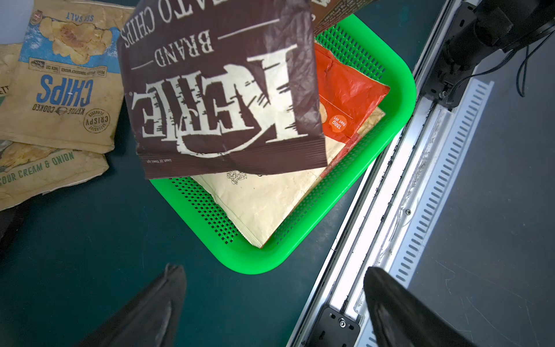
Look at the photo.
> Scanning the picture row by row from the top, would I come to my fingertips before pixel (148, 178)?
No.
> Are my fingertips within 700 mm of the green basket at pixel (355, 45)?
Yes.
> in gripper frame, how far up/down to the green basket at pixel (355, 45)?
112 mm up.
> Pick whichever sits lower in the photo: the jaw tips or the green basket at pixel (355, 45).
The jaw tips.
